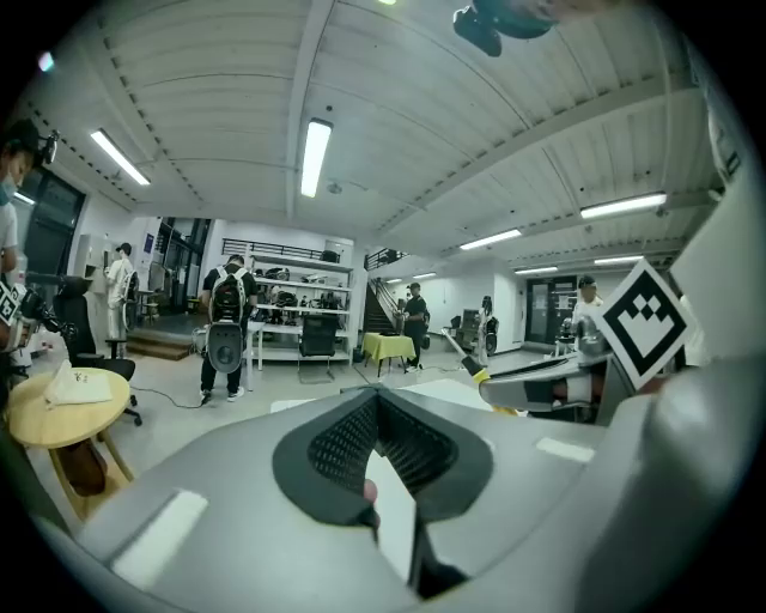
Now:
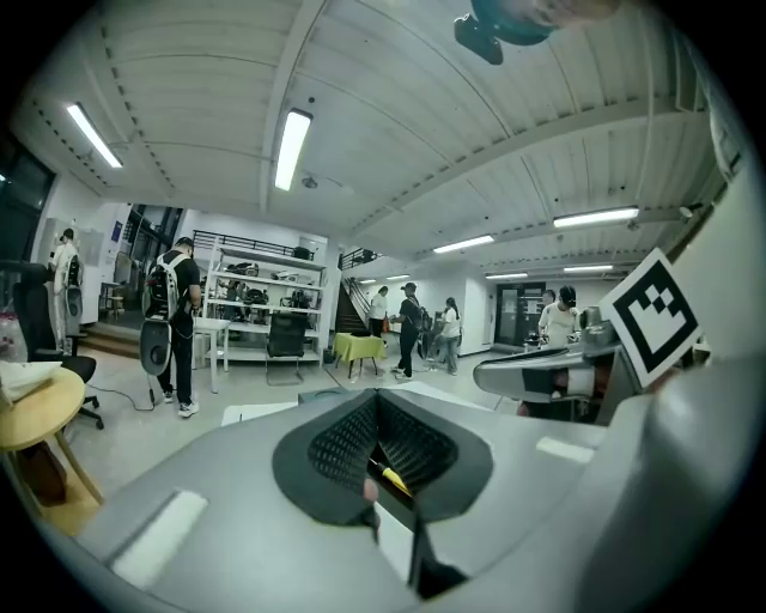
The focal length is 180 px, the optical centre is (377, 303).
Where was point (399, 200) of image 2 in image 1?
[422, 199]
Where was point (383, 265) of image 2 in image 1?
[409, 264]
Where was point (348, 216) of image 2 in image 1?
[373, 217]
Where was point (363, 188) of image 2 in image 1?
[386, 190]
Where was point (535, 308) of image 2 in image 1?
[567, 303]
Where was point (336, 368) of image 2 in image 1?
[366, 366]
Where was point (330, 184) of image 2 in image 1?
[355, 189]
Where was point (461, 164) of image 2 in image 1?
[482, 159]
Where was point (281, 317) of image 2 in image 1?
[313, 319]
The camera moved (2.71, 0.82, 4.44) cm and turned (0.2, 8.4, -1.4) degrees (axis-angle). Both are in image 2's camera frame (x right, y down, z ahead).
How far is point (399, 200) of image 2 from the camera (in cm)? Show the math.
Same point in image 1: (422, 199)
Lens distortion: too large to triangulate
Depth by eye ≈ 259.9 cm
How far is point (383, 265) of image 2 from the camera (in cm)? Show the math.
Same point in image 1: (409, 264)
Lens distortion: small
Corrected for the turn = (409, 264) rotated by (-0.2, -8.4, 1.4) degrees = (383, 266)
Disparity in y = 266 − 265 = 1 px, too small to triangulate
Depth by eye ≈ 597.0 cm
